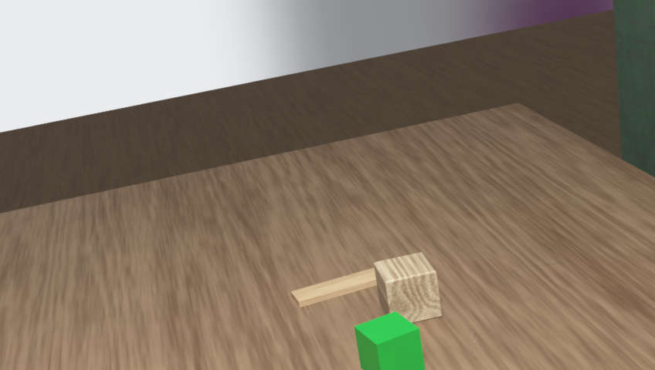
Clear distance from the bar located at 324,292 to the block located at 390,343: 12 centimeters
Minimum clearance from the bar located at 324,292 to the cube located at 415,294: 4 centimeters
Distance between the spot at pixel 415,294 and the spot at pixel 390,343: 9 centimeters
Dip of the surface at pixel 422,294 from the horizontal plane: 90°
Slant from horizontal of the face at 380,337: 0°
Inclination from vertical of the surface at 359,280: 89°
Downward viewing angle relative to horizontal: 19°
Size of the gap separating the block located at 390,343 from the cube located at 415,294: 4 centimeters
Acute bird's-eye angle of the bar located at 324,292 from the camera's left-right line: 19°
